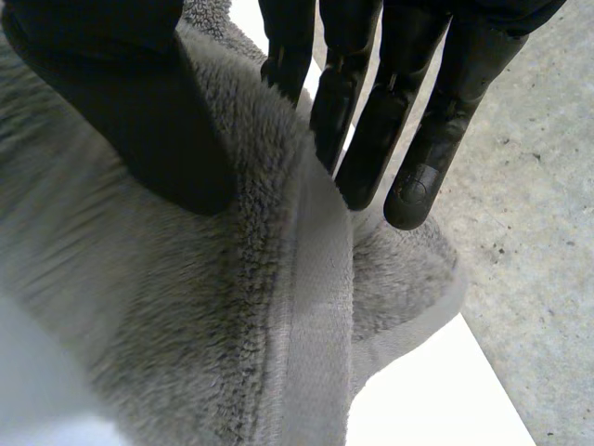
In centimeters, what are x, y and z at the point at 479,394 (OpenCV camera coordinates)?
(17.6, 16.5, 34.3)

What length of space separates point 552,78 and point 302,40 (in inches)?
16.95

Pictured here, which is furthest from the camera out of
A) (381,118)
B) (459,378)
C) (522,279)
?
(522,279)

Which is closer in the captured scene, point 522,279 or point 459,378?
point 459,378

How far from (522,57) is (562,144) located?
0.405 ft

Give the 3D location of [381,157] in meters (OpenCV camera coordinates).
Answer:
(0.031, -0.022, 0.128)

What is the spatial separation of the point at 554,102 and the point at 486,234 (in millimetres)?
171

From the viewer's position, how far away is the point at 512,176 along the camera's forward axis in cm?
43.7

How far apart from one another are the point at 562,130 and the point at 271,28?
424mm

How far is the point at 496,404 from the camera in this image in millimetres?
359

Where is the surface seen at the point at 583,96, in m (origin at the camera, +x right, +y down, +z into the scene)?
(0.326, -0.139, 0.408)

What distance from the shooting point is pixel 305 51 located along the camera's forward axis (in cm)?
14.2

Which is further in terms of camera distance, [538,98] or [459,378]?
[538,98]

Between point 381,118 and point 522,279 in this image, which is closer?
point 381,118

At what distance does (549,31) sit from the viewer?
436 millimetres

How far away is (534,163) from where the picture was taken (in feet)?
1.396

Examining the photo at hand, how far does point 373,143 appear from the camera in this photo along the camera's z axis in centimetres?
12.7

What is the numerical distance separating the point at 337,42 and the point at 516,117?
0.409 metres

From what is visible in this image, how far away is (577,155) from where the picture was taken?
402mm

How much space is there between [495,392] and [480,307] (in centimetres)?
9.7

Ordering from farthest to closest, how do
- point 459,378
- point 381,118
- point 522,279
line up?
point 522,279 → point 459,378 → point 381,118

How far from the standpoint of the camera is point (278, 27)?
0.434 ft

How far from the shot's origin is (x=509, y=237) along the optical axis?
0.429 m
